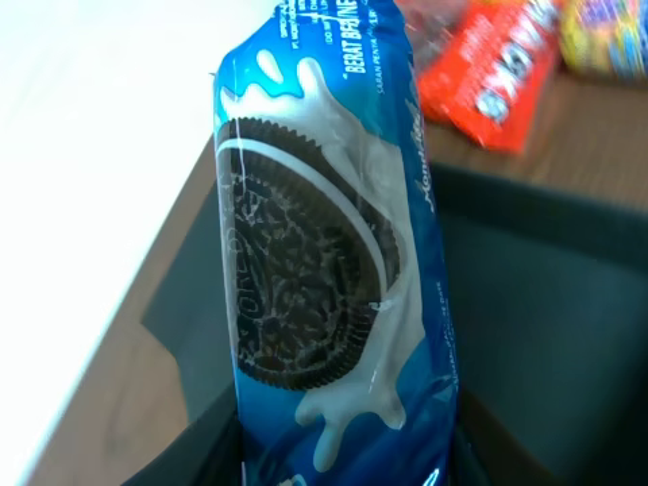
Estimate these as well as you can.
**Question:** depth of the surface at (201, 69) relative to the surface at (6, 66), how much more
[A] 6.8in
[B] 2.2in
[C] 11.8in
[D] 3.9in
**Answer:** [D] 3.9in

**Question:** depth of the surface at (35, 370) relative to the surface at (455, 23), how much more
[A] 11.2in
[B] 6.3in
[C] 3.5in
**Answer:** [B] 6.3in

**Question:** depth of the surface at (546, 73) relative to the surface at (367, 211), how much more
[A] 2.4in
[B] 4.3in
[C] 7.7in
[D] 1.3in
**Answer:** [C] 7.7in

